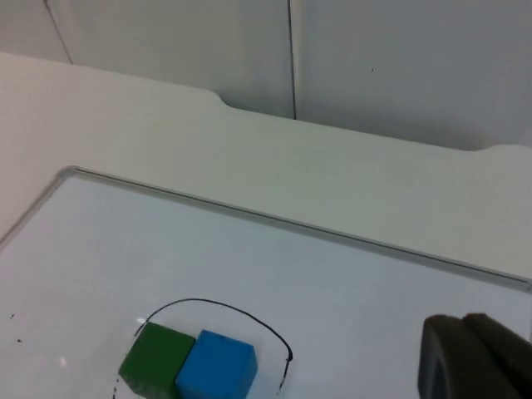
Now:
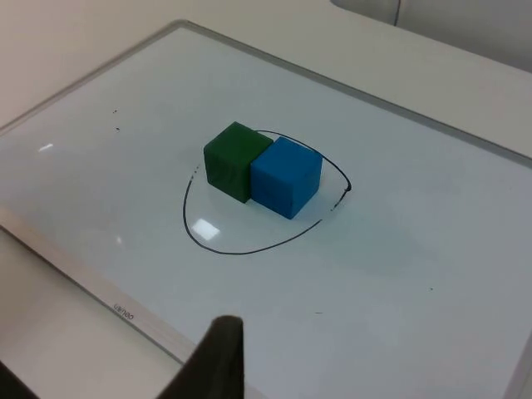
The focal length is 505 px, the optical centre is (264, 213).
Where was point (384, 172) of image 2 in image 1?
[323, 323]
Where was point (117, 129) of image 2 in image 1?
[18, 340]
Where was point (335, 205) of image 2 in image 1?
[280, 385]
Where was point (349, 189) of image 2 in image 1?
[291, 357]
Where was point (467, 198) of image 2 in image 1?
[414, 336]
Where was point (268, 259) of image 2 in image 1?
out of view
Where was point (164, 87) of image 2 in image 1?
[63, 266]
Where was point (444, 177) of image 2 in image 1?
[385, 313]
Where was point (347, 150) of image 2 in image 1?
[279, 301]
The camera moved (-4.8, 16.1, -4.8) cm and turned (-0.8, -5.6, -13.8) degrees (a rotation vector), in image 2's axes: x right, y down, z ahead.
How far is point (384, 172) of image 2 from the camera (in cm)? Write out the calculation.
Same point in image 1: (323, 323)
Lens distortion: small
With the camera's turn undone = (323, 323) rotated by (0.8, 5.6, 13.8) degrees = (345, 334)
Disparity in y = 334 - 172 = 162 px
Pixels from centre = 334 - 213 = 121 px
Depth = (focal length * move down - pixels from centre * move ahead) / disparity = (505 * 16.1 - 121 * (-4.8)) / 162 = (8130.5 - (-580.8)) / 162 = 8711.3 / 162 = 53.8 cm
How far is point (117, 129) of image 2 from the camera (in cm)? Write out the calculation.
Same point in image 1: (18, 340)
Lens distortion: small
With the camera's turn undone = (18, 340) rotated by (0.8, 5.6, 13.8) degrees = (56, 274)
Disparity in y = 274 - 129 = 145 px
Pixels from centre = 274 - 213 = 61 px
Depth = (focal length * move down - pixels from centre * move ahead) / disparity = (505 * 16.1 - 61 * (-4.8)) / 145 = (8130.5 - (-292.8)) / 145 = 8423.3 / 145 = 58.1 cm
